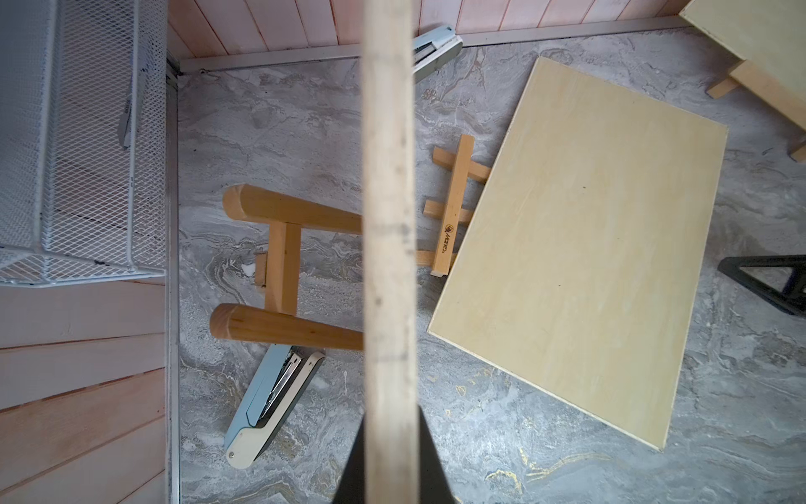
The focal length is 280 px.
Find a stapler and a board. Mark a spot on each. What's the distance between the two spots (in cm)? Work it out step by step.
Stapler: pixel (281, 380), depth: about 36.0 cm
Board: pixel (589, 228), depth: about 35.8 cm
Offset across the image: about 43.1 cm
Depth offset = 36.0 - 35.8 = 0.2 cm
Distance = sqrt(offset across the image^2 + depth offset^2) = sqrt(43.1^2 + 0.2^2) = 43.1 cm
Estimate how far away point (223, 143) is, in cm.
43.6
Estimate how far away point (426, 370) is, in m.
0.393
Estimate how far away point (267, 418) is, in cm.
34.9
